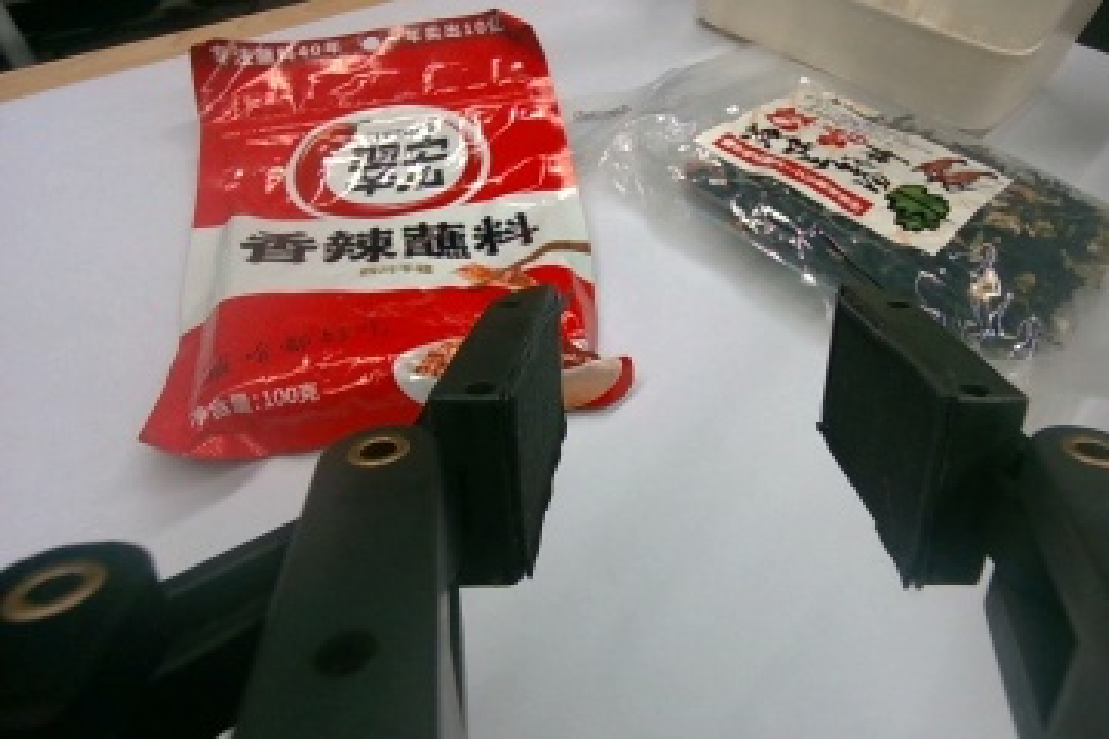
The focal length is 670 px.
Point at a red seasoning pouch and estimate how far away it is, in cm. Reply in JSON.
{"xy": [386, 207], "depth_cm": 28.4}
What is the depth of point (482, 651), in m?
0.175
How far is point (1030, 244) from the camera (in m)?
0.278
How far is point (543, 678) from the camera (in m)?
0.172
